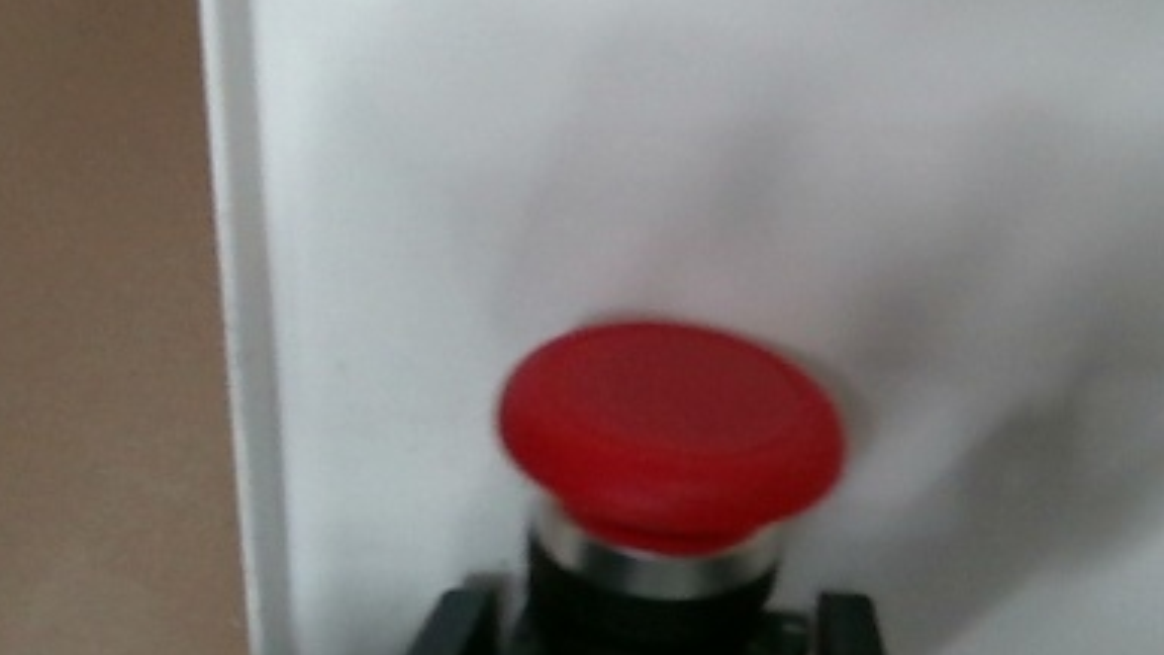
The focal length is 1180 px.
How wide should I open the fingers to get around the red-capped button seen at (677, 435) in centimeters? Number only. Answer: 3.8
